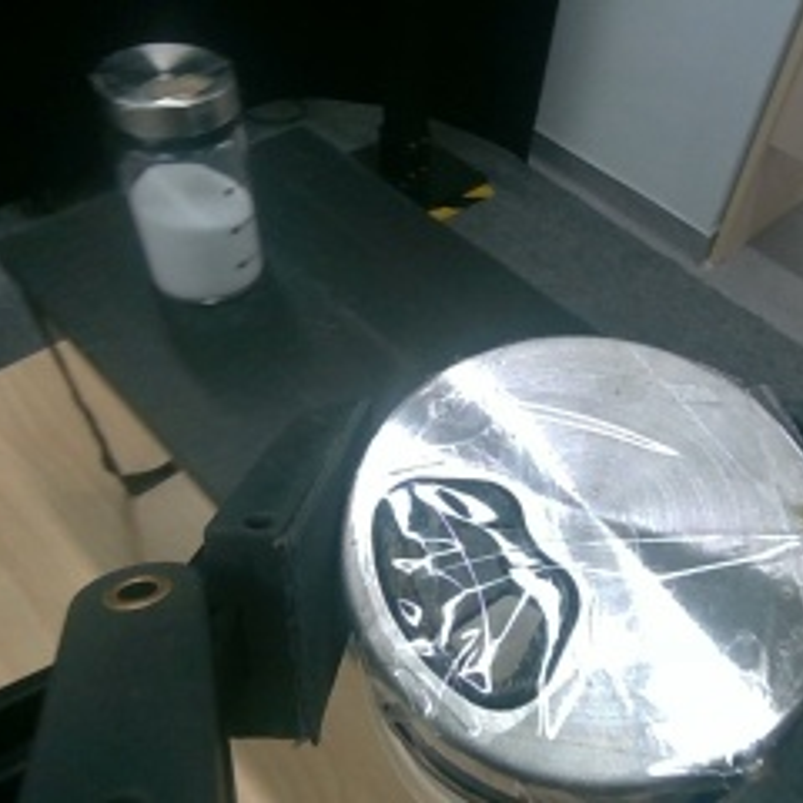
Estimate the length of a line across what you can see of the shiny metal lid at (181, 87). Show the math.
Real size ≈ 6.0 cm
Opposite edges: (105, 100), (234, 79)
Size in pixels = √((234 − 105)² + (100 − 79)²) = 131 px
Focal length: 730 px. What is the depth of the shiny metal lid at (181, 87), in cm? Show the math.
Distance = focal length × real size / size in pixels = 730 × 6.0 / 131 = 33.4 cm
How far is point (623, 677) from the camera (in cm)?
7.3
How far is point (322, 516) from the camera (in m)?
0.08
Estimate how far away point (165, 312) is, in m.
0.42
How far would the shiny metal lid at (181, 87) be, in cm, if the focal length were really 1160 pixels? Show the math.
Distance = focal length × real size / size in pixels = 1160 × 6.0 / 131 = 53.1 cm
